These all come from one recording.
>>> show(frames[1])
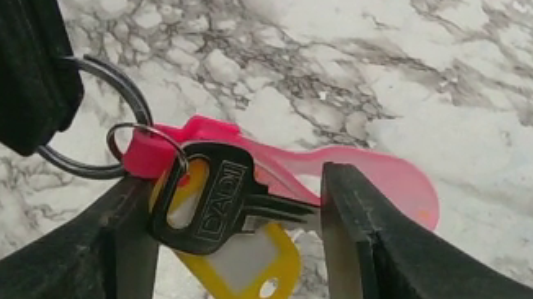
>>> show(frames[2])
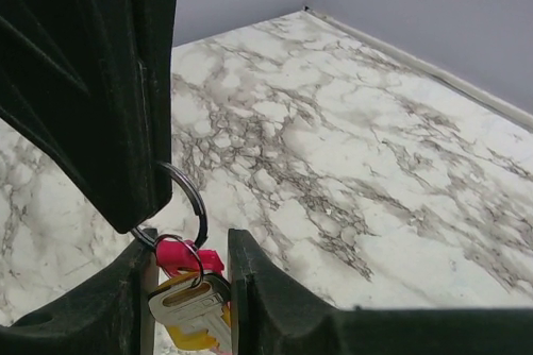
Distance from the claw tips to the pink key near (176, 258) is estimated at three centimetres.
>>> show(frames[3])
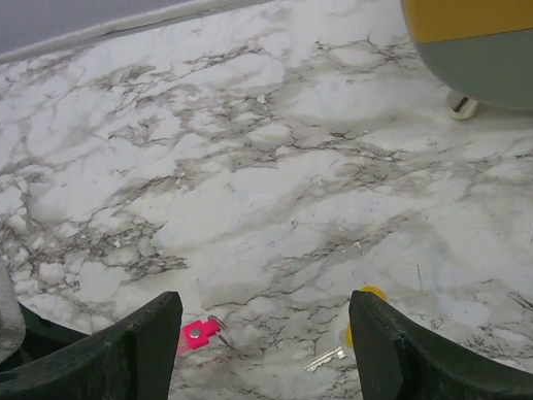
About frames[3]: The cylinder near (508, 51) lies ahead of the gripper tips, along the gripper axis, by seventeen centimetres.
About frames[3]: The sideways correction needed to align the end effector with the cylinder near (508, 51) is fifteen centimetres to the right.
